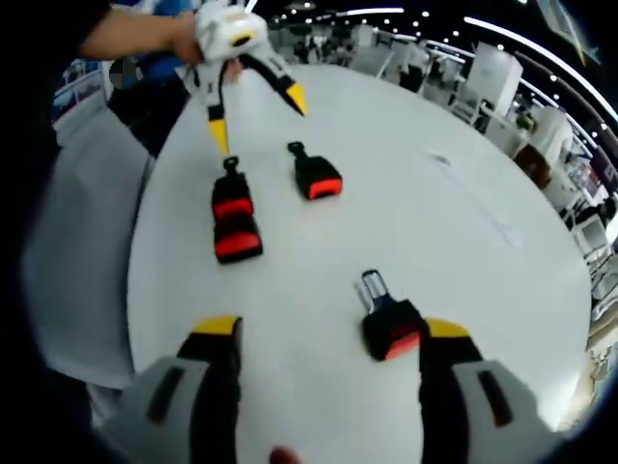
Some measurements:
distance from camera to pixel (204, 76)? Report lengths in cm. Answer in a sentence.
The estimated depth of pixel (204, 76) from the camera is 16.3cm.

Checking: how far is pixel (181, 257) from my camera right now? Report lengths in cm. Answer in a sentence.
Along the camera's viewing axis, pixel (181, 257) is 20.3cm out.

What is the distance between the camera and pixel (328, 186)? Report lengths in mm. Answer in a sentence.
In camera coordinates, pixel (328, 186) has a depth of 258mm.

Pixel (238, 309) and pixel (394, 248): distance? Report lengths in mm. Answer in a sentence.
A string stretched from pixel (238, 309) to pixel (394, 248) would measure 187mm.

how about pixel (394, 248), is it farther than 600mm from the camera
no

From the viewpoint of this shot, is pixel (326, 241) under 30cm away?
yes

